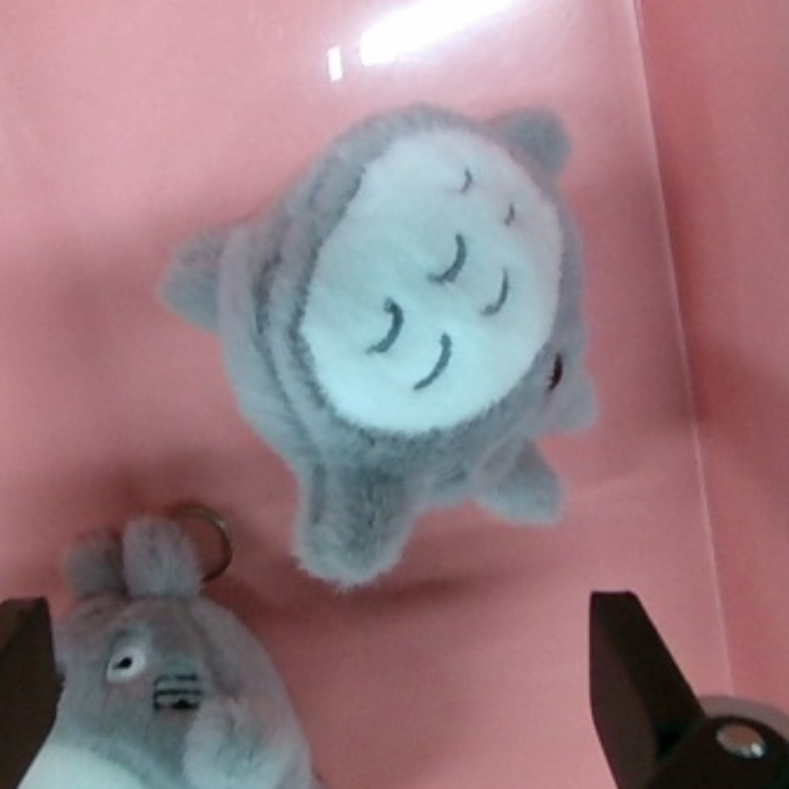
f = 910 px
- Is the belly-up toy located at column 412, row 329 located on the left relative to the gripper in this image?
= no
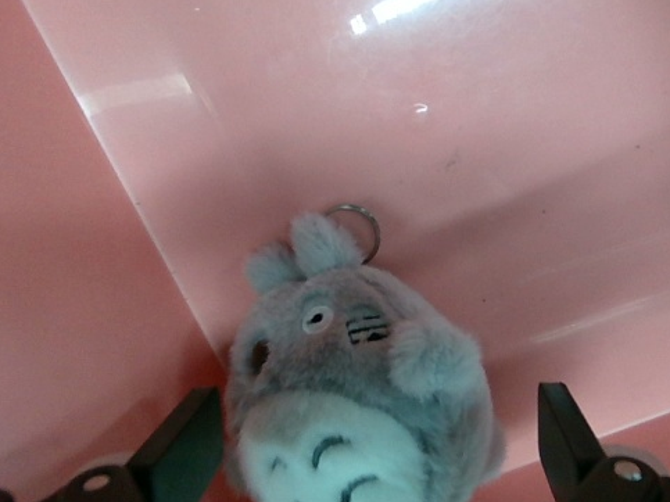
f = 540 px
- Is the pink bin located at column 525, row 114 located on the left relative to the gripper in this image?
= no
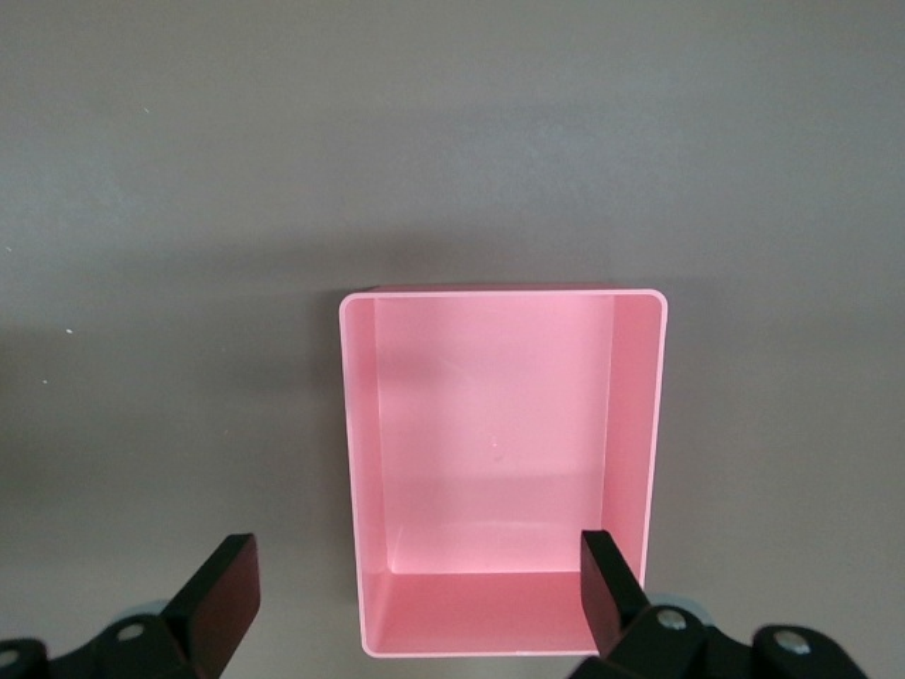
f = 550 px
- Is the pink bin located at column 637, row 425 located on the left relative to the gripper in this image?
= no
